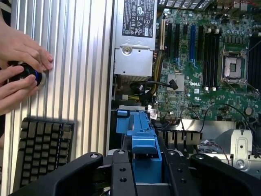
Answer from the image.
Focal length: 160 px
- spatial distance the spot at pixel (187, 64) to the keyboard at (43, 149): 42.2 centimetres.
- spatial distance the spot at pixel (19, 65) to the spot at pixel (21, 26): 13.3 centimetres.
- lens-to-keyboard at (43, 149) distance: 38.8 centimetres.
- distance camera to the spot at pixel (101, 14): 42.9 centimetres.
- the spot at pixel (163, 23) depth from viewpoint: 40.3 centimetres.
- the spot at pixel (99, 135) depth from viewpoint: 43.0 centimetres.
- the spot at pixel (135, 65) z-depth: 26.5 centimetres.
